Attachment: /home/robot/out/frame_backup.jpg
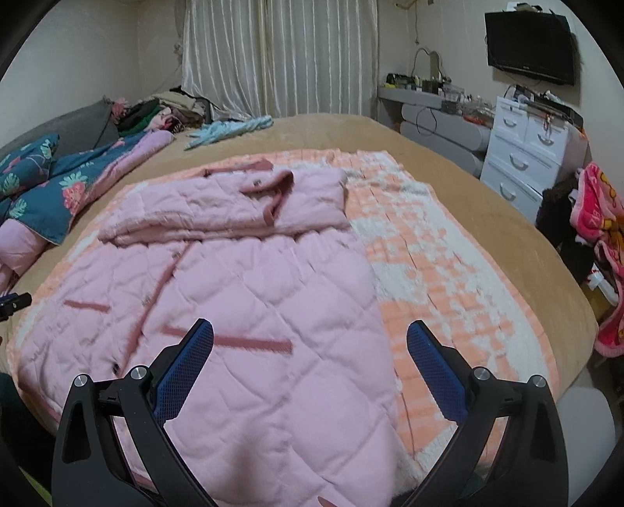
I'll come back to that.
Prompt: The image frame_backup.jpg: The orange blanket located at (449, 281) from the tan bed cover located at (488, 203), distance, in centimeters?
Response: about 34.5 cm

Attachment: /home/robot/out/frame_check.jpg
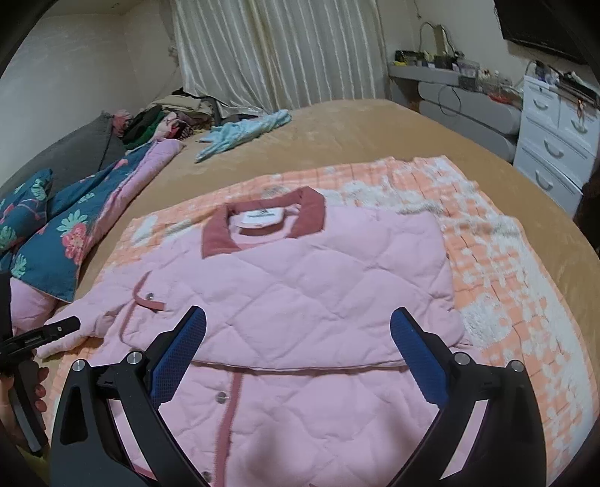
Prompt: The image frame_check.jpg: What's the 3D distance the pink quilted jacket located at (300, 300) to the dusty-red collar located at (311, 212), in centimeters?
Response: about 17.9 cm

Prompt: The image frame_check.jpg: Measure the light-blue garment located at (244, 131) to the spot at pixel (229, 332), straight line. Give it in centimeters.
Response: about 95.2 cm

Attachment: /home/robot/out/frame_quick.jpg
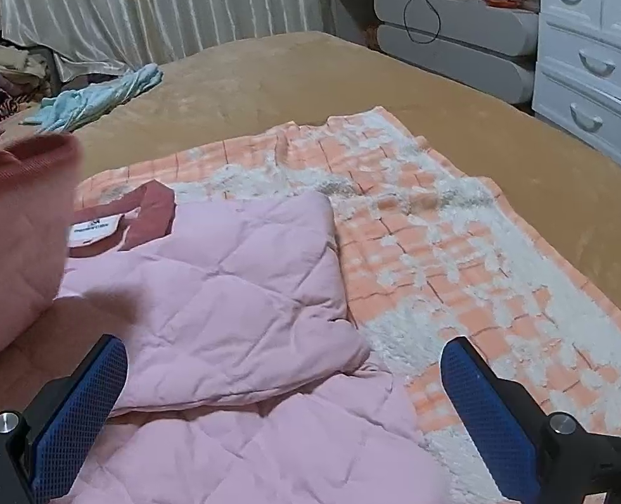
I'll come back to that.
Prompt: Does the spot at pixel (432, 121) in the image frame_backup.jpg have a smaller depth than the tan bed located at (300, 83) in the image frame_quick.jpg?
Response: no

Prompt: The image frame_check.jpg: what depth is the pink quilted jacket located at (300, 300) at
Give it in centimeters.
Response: about 23.8 cm

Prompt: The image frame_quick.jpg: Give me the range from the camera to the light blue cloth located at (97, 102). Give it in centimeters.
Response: about 92.9 cm

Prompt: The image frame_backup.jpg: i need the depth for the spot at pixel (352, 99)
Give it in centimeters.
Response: about 233.5 cm

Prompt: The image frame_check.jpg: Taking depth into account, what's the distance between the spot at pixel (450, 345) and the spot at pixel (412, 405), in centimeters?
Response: about 7.1 cm

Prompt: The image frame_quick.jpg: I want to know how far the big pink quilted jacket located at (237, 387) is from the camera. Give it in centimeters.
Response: about 24.2 cm

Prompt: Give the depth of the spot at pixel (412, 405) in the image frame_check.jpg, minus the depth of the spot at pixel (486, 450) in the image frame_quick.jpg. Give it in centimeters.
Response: 7.3 cm

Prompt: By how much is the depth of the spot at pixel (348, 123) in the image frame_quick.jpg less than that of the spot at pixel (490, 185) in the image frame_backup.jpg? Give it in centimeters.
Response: 46.4 cm

